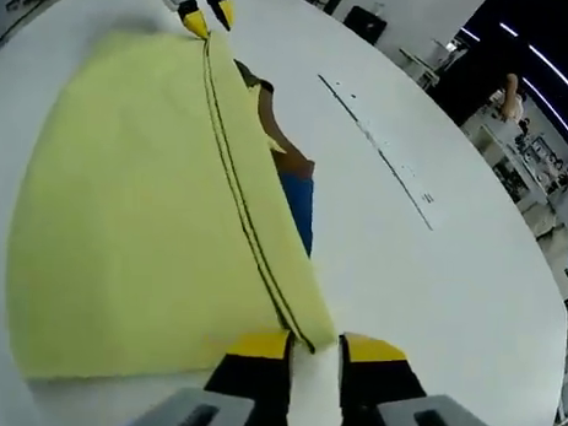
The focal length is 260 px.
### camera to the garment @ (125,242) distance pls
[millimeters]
115 mm.

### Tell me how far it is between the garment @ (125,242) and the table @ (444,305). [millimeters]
245 mm.

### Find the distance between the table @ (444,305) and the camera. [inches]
7.4 in.

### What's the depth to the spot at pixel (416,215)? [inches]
9.8 in.

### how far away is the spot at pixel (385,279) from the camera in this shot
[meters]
0.179 m.

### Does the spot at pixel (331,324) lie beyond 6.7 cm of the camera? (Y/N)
Y.

